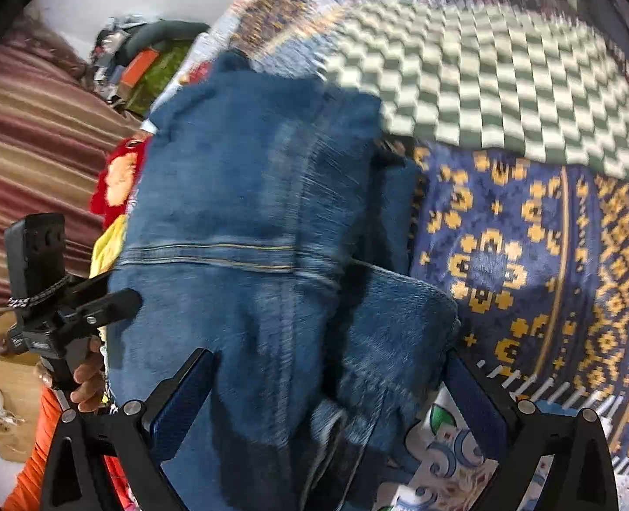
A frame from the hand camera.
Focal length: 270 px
Who is nearer to the camera, the surface at (454,147) or the surface at (257,460)?
The surface at (257,460).
how far is it the surface at (277,347) to the surface at (454,147)
14.3 cm.
How far into the scene is the surface at (216,385), counting from the camera?
10.2 cm.
What distance is the surface at (405,442) from the camera at?
10.7 cm.
Compared with the surface at (277,347), is the surface at (386,194) closer to the camera?
No.
Estimate how far from the lens the surface at (513,324) is.
9.6 cm.
The surface at (386,194) and the surface at (216,385): distance?
12.1 cm.
